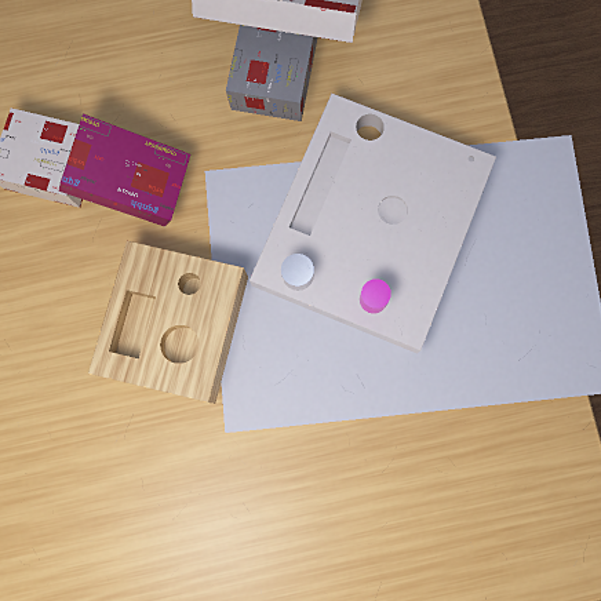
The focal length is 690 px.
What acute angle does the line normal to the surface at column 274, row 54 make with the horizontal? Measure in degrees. Approx. 90°.
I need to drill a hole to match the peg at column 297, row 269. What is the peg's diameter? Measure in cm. Approx. 3.1 centimeters.
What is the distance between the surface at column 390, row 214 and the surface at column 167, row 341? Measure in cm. Approx. 25.5 centimeters.
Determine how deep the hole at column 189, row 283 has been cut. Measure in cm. Approx. 2.7 centimeters.
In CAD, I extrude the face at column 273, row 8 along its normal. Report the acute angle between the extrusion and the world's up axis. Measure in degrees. Approx. 60°.
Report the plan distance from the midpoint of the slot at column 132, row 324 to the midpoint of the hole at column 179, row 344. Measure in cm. Approx. 4.9 centimeters.
